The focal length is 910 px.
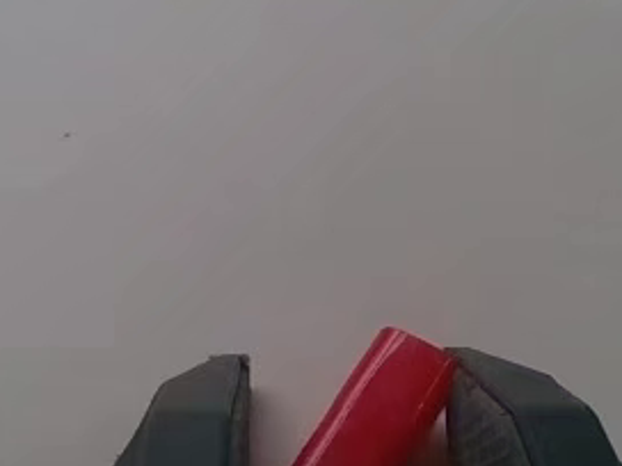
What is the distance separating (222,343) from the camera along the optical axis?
108 mm

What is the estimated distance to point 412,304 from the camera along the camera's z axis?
0.371ft

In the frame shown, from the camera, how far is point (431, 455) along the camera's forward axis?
10.0 cm

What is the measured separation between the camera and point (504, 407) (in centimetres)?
7.9

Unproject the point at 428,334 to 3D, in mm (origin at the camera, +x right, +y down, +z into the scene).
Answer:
(14, 13, 111)

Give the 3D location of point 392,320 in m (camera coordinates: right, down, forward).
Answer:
(0.010, 0.011, 0.111)

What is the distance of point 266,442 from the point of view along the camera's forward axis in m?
0.100

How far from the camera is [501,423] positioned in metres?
0.078

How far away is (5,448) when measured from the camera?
0.321ft

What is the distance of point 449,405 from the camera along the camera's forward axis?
9.6 centimetres

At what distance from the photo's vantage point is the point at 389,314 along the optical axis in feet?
0.367
